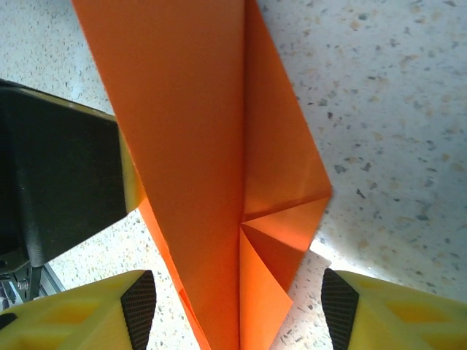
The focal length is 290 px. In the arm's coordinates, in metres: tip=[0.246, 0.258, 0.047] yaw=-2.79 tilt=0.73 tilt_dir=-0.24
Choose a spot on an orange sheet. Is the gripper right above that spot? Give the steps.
Orange sheet: pixel (209, 118)
Where the gripper would land: (291, 251)
Gap right in the image ≈ -0.016 m
Gap up in the image ≈ 0.055 m
Image right, in the arm's axes = (cos(yaw), sin(yaw)) = (cos(-2.79), sin(-2.79)) = (-0.939, -0.344)
Image up, in the arm's axes = (-sin(yaw), cos(yaw)) = (0.344, -0.939)
Move = gap right × image right + gap up × image up = -0.016 × (-0.939, -0.344) + 0.055 × (0.344, -0.939) = (0.034, -0.046) m
Target = tip + move = (0.246, 0.258) + (0.034, -0.046) = (0.280, 0.212) m
Length of the move = √(0.034² + (-0.046)²) = 0.057 m
Lined up (within 0.02 m)? 0.057 ≥ 0.02, so no
